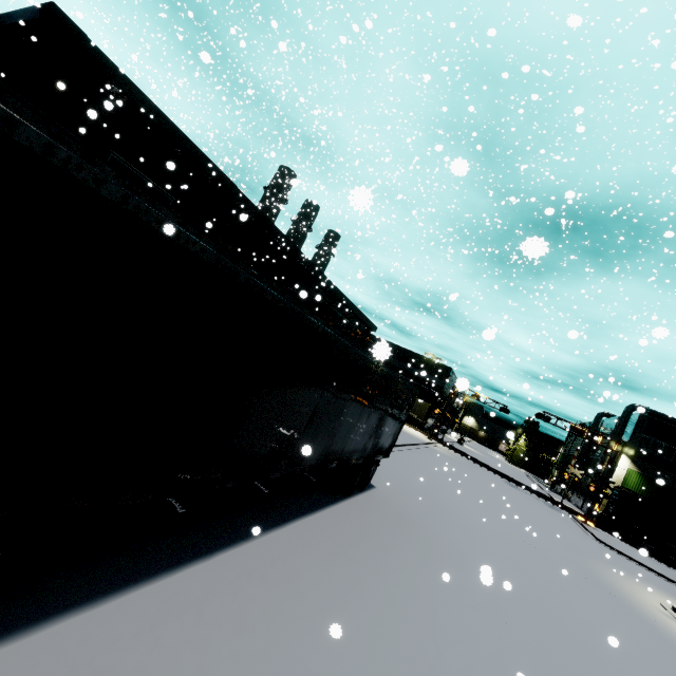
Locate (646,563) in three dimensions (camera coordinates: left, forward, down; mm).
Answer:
(-24794, 27125, 18097)

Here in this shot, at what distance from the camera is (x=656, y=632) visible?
1213 cm

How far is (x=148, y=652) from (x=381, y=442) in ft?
27.9

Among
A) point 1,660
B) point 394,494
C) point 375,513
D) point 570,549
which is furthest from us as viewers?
point 570,549

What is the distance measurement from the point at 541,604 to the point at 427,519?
3.73m

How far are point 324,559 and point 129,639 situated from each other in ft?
12.5

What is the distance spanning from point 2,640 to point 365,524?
750cm

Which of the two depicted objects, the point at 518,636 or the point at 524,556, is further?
the point at 524,556

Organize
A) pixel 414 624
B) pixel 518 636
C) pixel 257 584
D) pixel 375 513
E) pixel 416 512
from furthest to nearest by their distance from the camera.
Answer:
pixel 416 512 → pixel 375 513 → pixel 518 636 → pixel 414 624 → pixel 257 584

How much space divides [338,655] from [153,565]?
2.75 m

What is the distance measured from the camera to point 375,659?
476 centimetres

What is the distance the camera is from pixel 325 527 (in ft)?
25.7

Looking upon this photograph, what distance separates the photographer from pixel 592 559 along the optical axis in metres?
19.4

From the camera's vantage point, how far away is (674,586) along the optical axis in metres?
24.2

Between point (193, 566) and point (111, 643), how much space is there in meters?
1.49

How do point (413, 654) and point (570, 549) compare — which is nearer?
point (413, 654)

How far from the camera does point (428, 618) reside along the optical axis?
6.32 m

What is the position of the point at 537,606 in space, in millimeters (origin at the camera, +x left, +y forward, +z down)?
(-5444, 9242, 7350)

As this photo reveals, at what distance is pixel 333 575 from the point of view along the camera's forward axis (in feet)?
20.3

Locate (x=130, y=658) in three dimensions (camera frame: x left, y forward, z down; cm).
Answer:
(203, 331, 314)

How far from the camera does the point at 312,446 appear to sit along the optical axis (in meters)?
6.86

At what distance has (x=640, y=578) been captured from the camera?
2098 centimetres

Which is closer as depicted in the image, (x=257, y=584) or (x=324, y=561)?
(x=257, y=584)
